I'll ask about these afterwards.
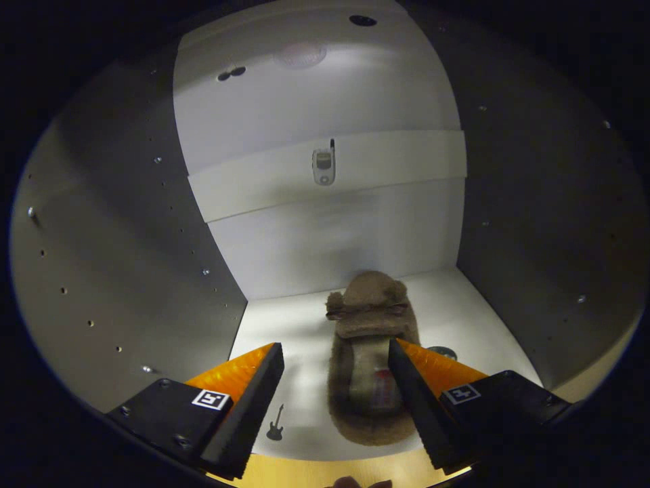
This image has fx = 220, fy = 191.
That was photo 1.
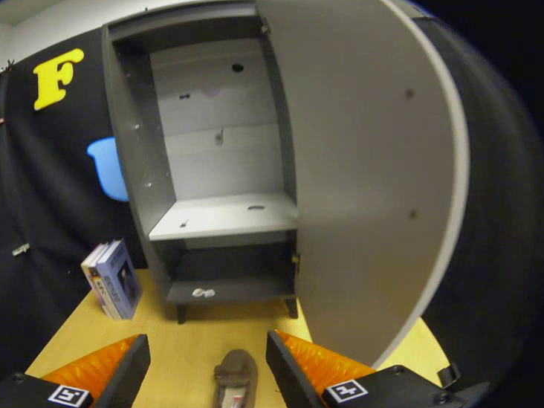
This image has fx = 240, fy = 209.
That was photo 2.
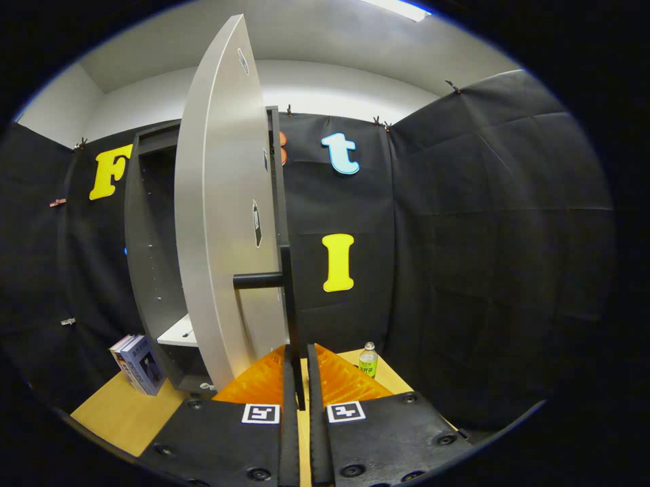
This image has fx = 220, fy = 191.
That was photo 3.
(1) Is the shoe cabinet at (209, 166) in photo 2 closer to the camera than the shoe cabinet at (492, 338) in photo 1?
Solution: No.
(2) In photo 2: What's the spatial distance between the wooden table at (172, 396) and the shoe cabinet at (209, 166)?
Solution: ~71 cm.
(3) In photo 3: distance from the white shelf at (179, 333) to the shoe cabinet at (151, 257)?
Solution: ~23 cm.
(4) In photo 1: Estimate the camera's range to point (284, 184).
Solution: ~24 cm.
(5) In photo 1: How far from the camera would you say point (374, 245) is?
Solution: ~28 cm.
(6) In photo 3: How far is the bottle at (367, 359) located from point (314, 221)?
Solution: ~73 cm.
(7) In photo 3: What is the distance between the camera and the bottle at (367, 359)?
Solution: ~61 cm.
